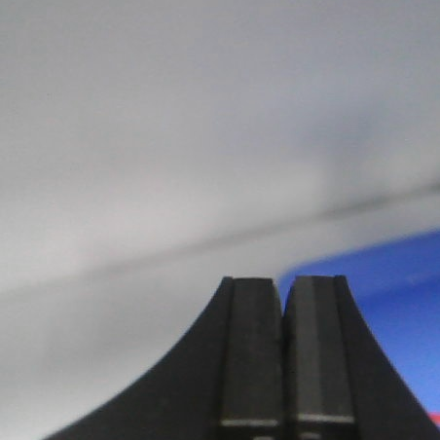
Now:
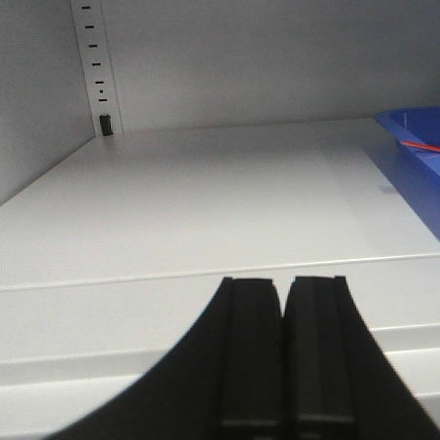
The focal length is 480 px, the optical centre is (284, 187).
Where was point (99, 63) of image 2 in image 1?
out of view
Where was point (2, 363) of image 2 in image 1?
out of view
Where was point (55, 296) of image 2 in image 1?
out of view
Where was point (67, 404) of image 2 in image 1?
out of view
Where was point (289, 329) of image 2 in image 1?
on the gripper
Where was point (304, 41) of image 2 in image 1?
[182, 168]
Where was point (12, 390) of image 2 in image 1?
out of view
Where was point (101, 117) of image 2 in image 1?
out of view
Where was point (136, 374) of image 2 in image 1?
out of view
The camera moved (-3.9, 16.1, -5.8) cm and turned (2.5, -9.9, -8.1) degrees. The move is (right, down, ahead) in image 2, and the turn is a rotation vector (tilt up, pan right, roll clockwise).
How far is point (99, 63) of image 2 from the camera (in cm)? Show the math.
Same point in image 1: out of view, so can't triangulate
Depth by eye ≈ 54.2 cm
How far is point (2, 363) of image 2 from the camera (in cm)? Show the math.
Same point in image 1: out of view, so can't triangulate
Depth by eye ≈ 18.0 cm
